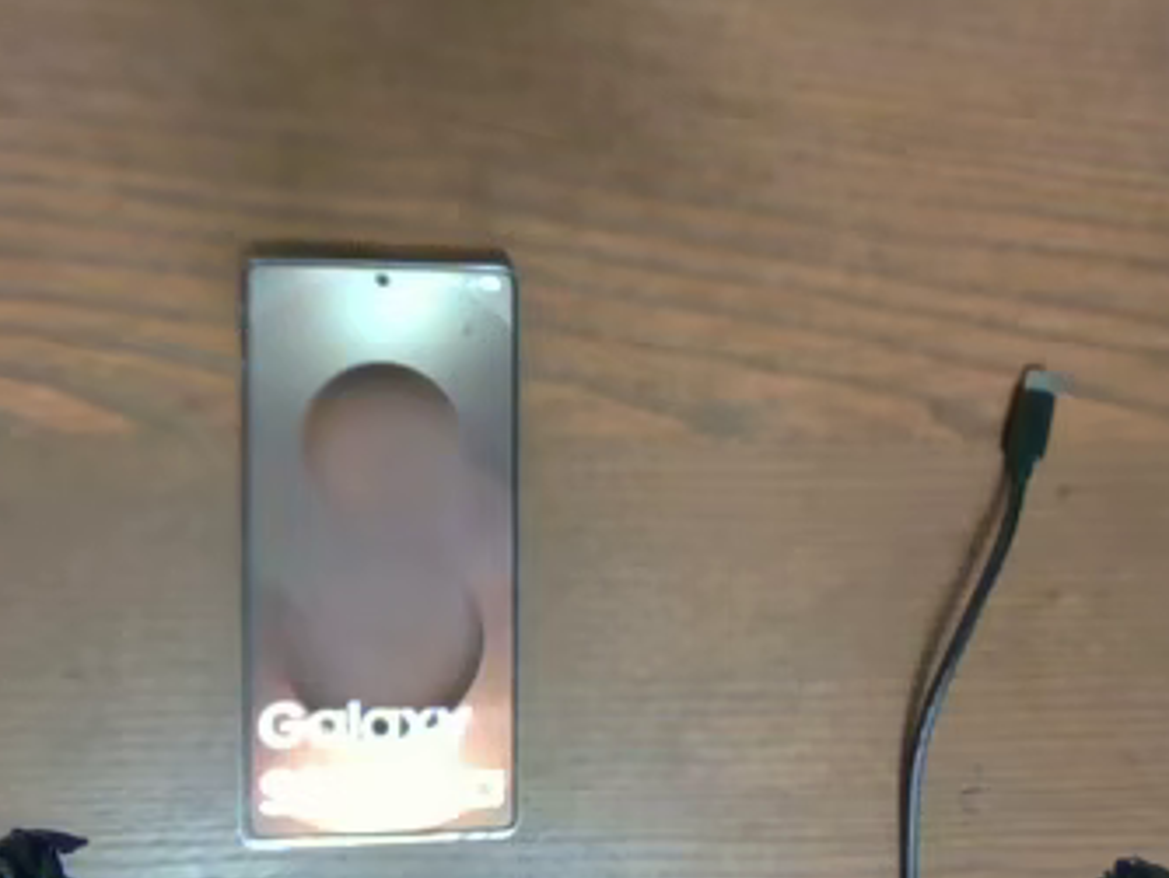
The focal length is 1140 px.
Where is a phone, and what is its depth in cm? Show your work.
Location: (379, 334)
Opposite edges: (379, 260), (379, 841)
Size in pixels = 841 − 260 = 581 px
Actual size ≈ 16.3 cm
Depth = focal length × actual size / size in pixels = 1140 × 16.3 / 581 = 32.0 cm
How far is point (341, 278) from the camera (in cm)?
31.8
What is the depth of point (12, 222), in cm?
31.1
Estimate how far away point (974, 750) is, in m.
0.364
